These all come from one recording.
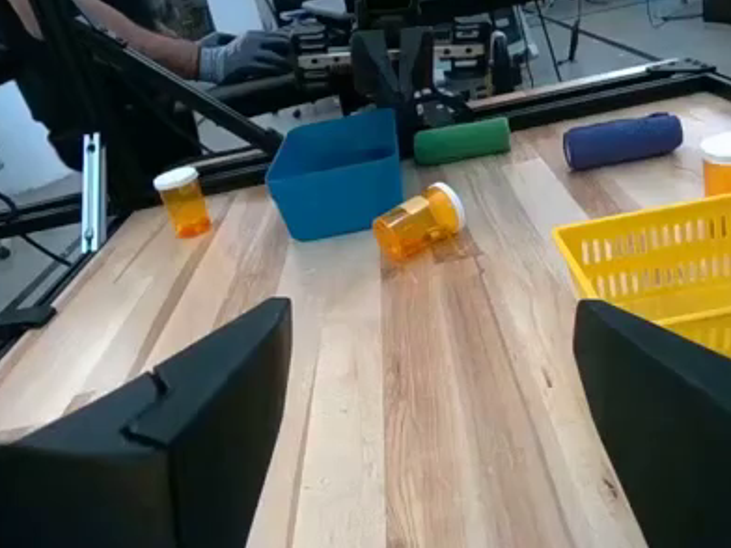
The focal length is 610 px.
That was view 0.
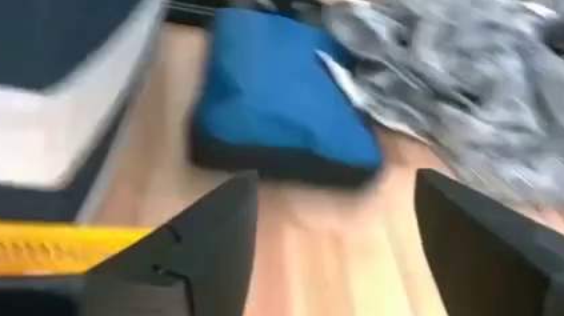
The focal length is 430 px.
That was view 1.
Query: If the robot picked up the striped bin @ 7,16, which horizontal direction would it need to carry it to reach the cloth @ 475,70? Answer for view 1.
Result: Right
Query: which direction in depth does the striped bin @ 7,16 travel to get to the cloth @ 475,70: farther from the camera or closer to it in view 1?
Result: Farther
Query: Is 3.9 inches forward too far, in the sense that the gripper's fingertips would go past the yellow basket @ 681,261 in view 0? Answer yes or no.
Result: No
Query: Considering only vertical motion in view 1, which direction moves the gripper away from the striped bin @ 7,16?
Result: Down
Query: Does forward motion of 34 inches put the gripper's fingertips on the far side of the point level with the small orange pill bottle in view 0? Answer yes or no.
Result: Yes
